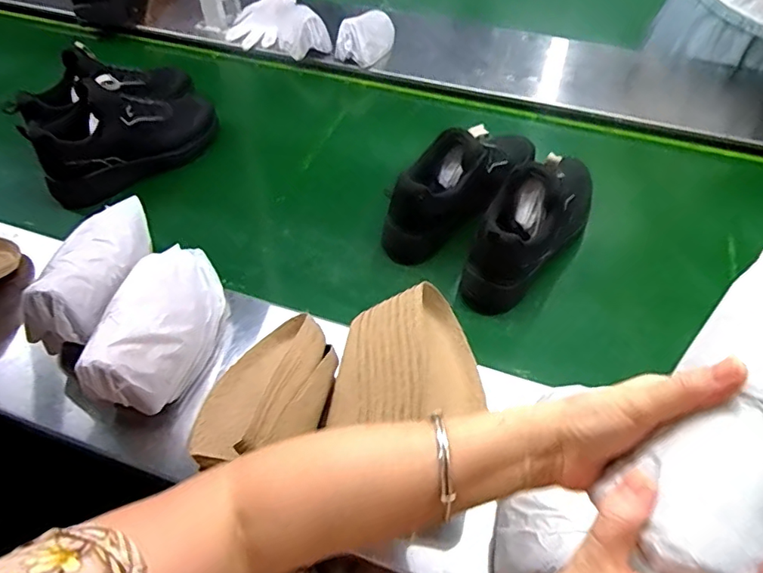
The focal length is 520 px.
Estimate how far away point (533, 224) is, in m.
0.65
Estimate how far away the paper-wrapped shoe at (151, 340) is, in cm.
58.9
